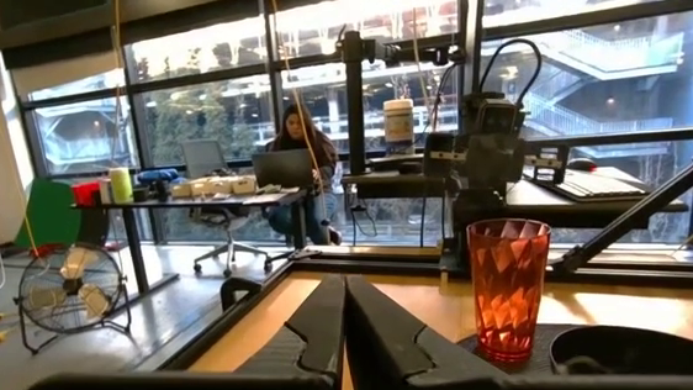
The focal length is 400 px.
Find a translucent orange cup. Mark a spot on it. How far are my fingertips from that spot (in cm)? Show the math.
Where the fingertips would meet: at (341, 296), depth ≈ 11.0 cm
Translucent orange cup: at (507, 241), depth ≈ 45.0 cm
Ahead = object depth − fingertip depth = 45.0 − 11.0 = 34.0 cm
Right of the fingertips ≈ 22.0 cm
Down from the fingertips ≈ -0.2 cm
Distance = √(ahead² + right² + down²) = √(34.0² + 22.0² + (-0.2)²) = 40.5 cm
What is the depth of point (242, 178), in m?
2.32
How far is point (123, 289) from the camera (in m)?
2.47
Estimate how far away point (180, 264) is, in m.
3.34
